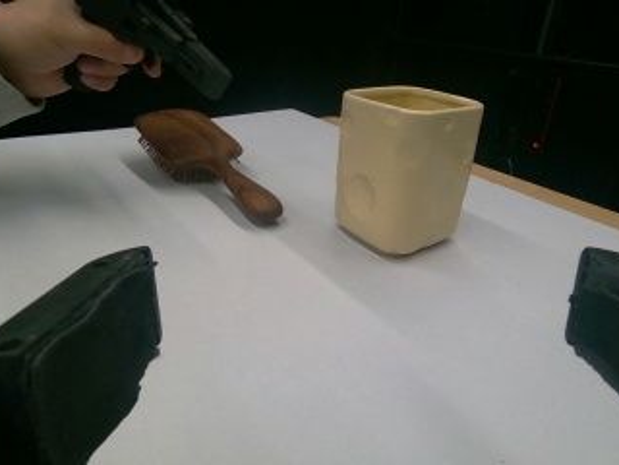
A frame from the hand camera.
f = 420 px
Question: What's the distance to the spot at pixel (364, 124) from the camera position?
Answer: ~28.7 centimeters.

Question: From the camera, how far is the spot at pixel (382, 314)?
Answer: ~25.6 centimeters.

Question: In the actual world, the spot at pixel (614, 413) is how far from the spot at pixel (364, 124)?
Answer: ~21.4 centimeters.

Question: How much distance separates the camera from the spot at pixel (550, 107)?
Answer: ~179.9 centimeters.

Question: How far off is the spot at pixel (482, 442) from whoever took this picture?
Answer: ~18.1 centimeters.

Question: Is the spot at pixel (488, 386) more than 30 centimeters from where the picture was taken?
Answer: No.

